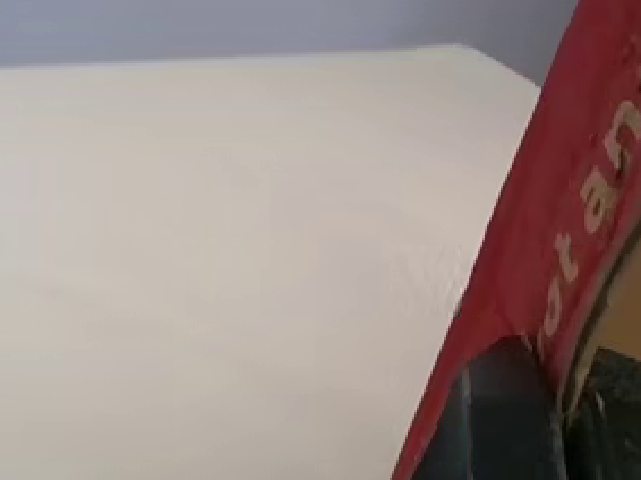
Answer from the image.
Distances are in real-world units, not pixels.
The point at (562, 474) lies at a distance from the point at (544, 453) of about 2 mm.
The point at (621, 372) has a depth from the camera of 73 mm.
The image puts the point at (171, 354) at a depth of 358 mm.
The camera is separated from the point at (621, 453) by 66 mm.
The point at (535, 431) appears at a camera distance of 68 mm.
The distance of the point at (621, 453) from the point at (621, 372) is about 10 mm.
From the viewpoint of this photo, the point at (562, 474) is 64 mm away.
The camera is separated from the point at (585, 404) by 71 mm.
